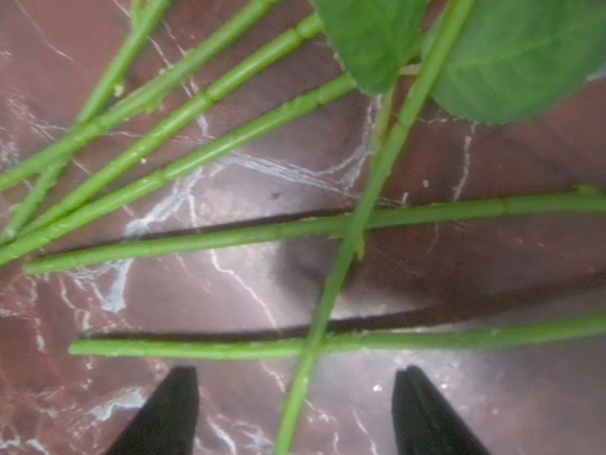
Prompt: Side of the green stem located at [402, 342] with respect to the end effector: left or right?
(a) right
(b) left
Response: a

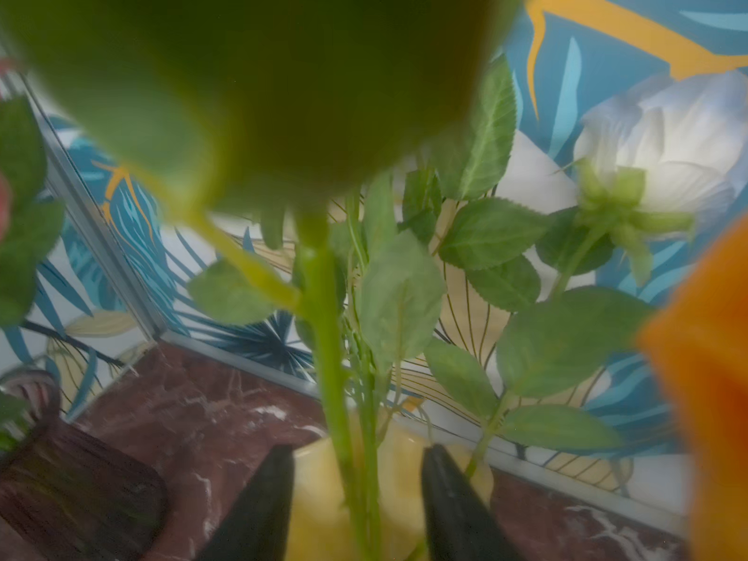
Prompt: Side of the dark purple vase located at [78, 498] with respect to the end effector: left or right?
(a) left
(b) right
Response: a

